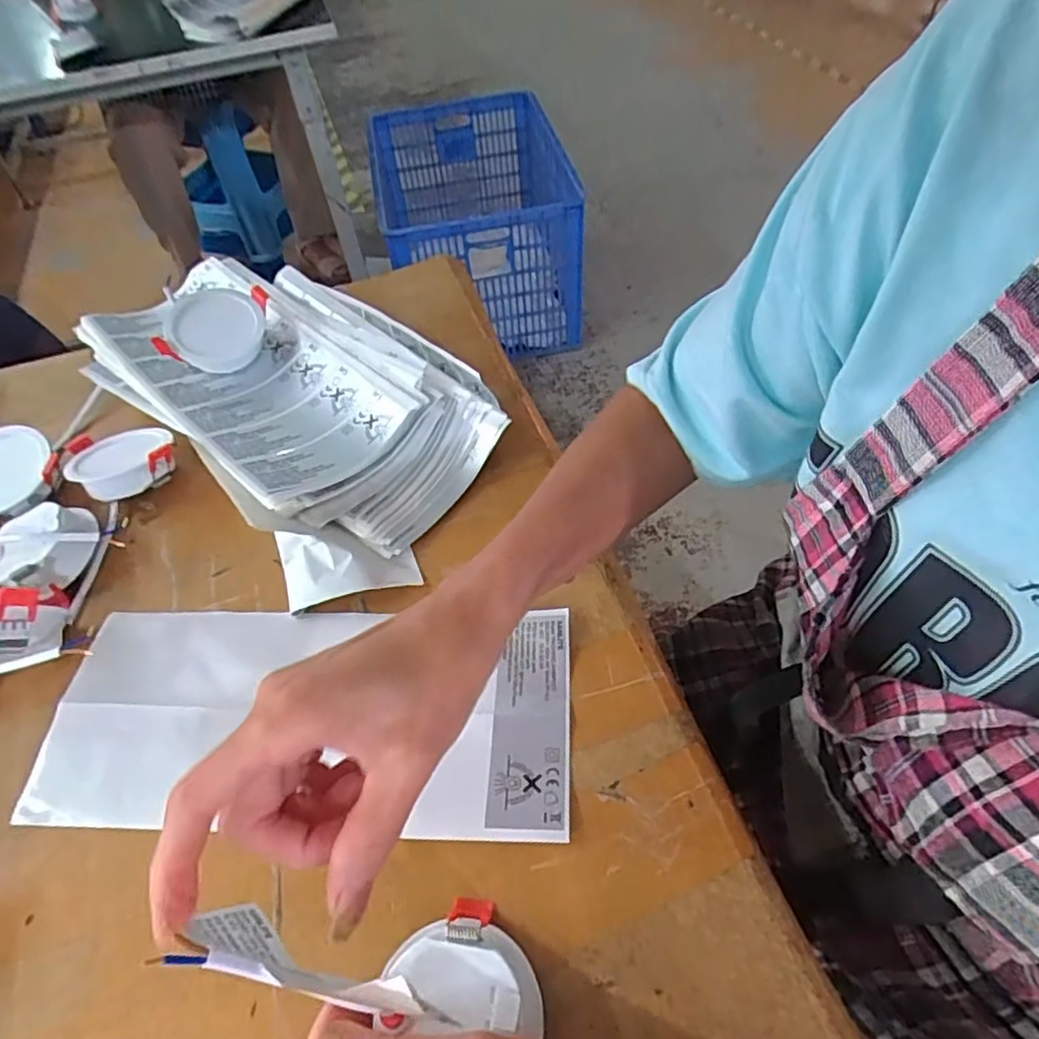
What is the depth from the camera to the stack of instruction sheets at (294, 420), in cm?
50.1
